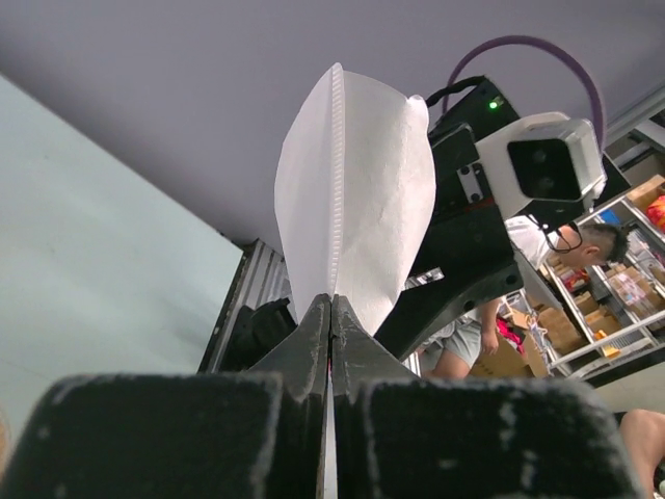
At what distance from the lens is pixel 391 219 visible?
16.9cm

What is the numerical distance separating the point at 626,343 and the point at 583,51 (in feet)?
12.681

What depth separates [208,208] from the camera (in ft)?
3.000

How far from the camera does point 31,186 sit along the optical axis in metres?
0.616

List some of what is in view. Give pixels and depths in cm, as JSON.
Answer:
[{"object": "filter", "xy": [353, 198], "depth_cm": 15.9}]

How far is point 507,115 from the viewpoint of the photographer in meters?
0.285

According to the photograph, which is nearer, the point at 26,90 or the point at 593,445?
the point at 593,445

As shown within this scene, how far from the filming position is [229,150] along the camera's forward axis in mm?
830

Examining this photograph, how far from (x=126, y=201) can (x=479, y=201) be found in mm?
676

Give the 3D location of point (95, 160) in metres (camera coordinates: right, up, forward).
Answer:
(-0.442, 0.169, 0.738)

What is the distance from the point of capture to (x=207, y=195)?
89.6 centimetres

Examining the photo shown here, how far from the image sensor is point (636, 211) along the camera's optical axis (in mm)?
3818

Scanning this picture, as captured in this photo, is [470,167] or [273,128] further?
[273,128]

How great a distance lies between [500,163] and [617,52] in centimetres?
64.8

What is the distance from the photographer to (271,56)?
0.721m

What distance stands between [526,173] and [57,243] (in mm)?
632

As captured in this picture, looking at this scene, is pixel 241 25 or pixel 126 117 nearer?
pixel 241 25

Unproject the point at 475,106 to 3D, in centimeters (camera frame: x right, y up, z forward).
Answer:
(10.2, 10.7, 29.7)
